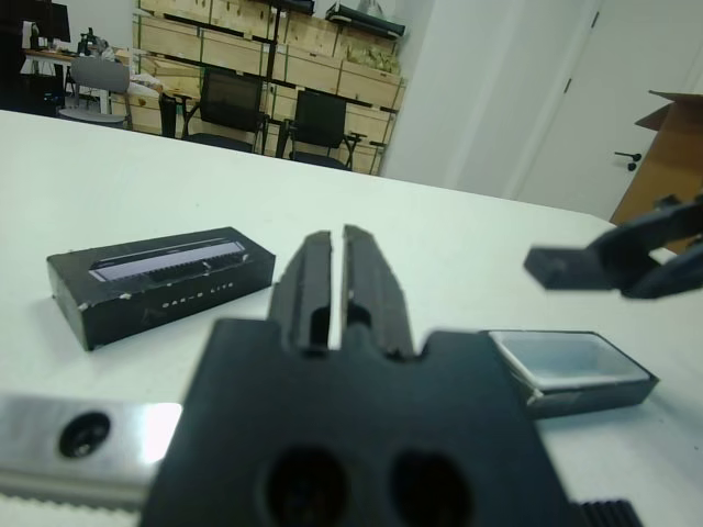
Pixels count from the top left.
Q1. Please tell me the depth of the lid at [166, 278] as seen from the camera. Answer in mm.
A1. Approximately 173mm

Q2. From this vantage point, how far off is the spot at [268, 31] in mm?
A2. Approximately 2508mm

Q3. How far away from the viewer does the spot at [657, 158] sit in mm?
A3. Approximately 1374mm

